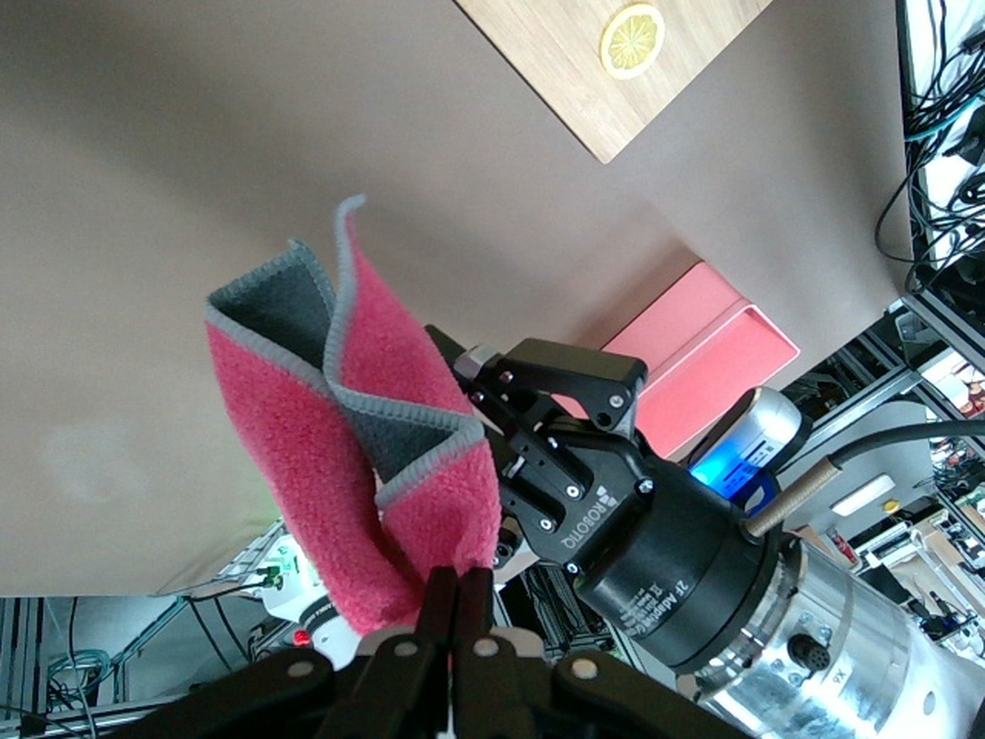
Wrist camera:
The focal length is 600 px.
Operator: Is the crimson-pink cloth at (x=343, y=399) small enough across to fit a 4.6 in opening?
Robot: yep
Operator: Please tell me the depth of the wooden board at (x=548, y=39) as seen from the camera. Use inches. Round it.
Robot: 19 in
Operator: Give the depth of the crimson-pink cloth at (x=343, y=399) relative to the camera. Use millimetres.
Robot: 158 mm
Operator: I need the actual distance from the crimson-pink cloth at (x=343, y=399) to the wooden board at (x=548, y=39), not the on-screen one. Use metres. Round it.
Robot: 0.43 m
